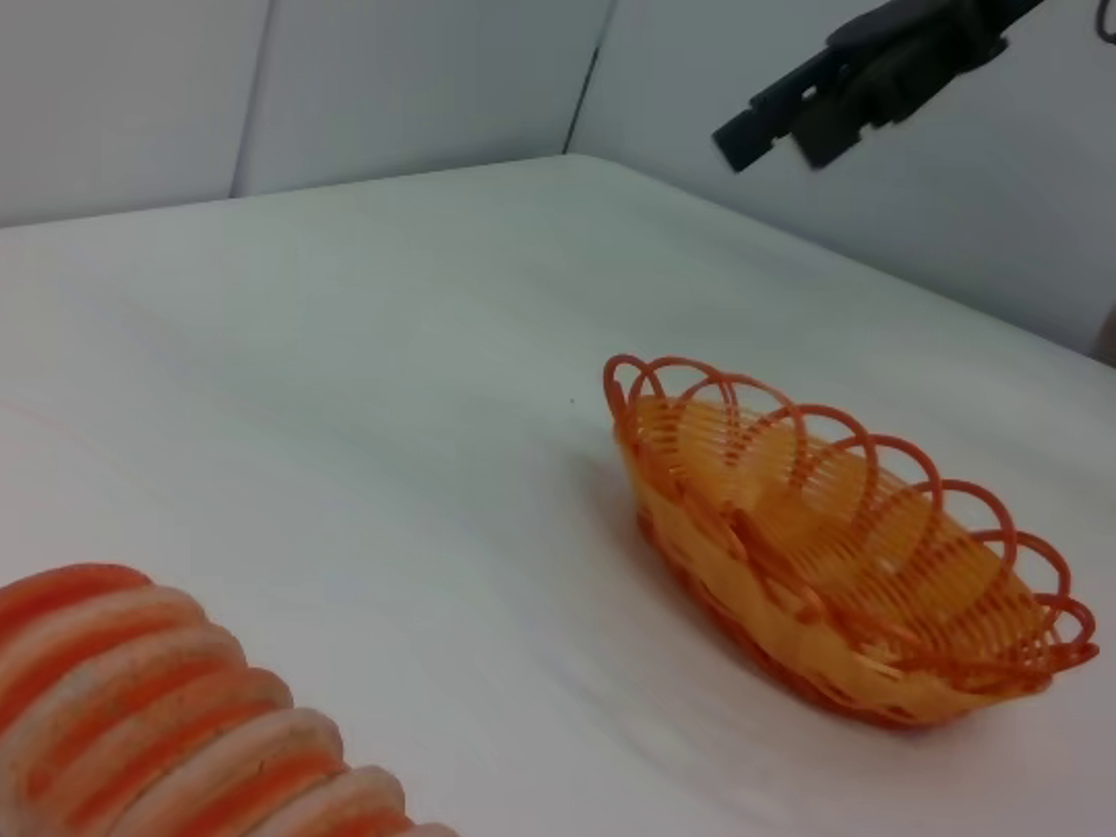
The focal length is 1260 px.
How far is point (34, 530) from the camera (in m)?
0.330
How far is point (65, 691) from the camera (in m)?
0.228
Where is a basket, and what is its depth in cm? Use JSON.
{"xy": [875, 567], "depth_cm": 41.6}
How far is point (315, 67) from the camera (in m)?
0.617
